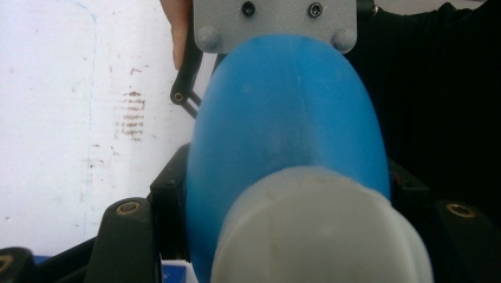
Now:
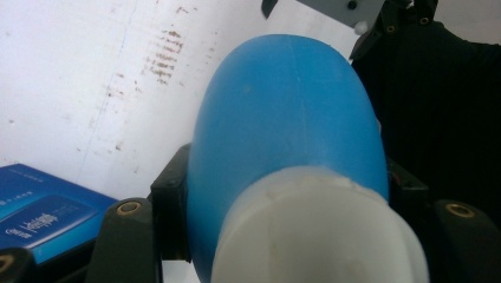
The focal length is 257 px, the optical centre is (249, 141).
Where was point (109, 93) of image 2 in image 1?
[90, 165]
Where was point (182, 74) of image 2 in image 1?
[152, 127]
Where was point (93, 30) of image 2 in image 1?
[61, 112]
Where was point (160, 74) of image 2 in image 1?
[132, 134]
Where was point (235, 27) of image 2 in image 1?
hidden
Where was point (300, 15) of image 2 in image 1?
hidden
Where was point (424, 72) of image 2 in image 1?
[377, 55]
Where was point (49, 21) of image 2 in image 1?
[18, 117]
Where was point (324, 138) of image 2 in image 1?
moved
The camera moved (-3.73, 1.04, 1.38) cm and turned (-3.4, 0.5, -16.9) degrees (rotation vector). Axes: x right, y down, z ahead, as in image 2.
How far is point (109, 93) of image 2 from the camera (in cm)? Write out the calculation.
In image 1: (90, 165)
Lens distortion: small
With the camera's turn undone = (90, 165) rotated by (3.4, -0.5, 16.9) degrees = (89, 102)
Shift in x = 89 - 109 = -20 px
Pixels from centre = 89 - 249 = -160 px
Depth = (focal length × move right - pixels from centre × move ahead) / shift = (257 × (-3.73) - (-160) × 1.38) / (-20) = (-958.61 - (-220.8)) / (-20) = -737.81 / (-20) = 36.9 cm
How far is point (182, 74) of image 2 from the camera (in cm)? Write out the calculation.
In image 1: (152, 127)
Lens distortion: small
With the camera's turn undone = (152, 127) rotated by (3.4, -0.5, 16.9) degrees = (159, 83)
Shift in x = 159 - 182 = -23 px
Pixels from centre = 159 - 249 = -90 px
Depth = (focal length × move right - pixels from centre × move ahead) / shift = (257 × (-3.73) - (-90) × 1.38) / (-23) = (-958.61 - (-124.2)) / (-23) = -834.41 / (-23) = 36.3 cm
